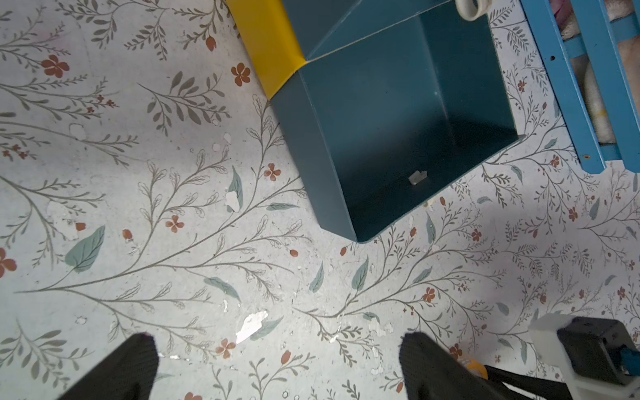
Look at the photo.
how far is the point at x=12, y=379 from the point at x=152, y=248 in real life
4.5 inches
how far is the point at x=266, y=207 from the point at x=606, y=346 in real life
10.0 inches
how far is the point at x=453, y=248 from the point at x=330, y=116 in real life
7.6 inches
